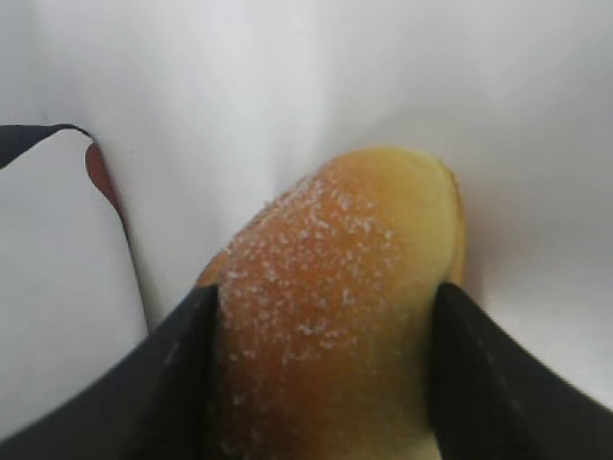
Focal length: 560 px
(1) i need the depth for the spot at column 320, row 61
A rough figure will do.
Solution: 15 cm
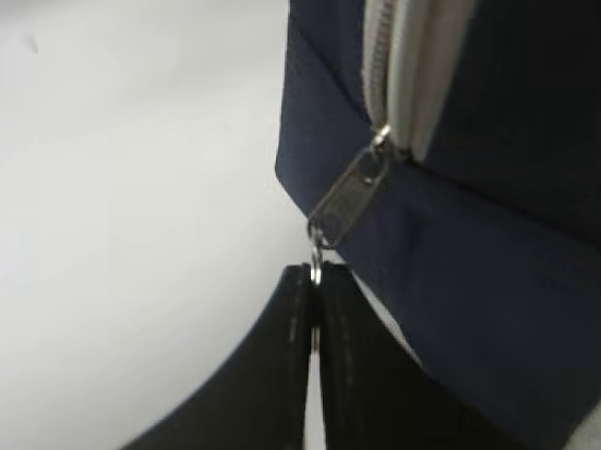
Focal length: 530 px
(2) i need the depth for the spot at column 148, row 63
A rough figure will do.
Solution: 33 cm
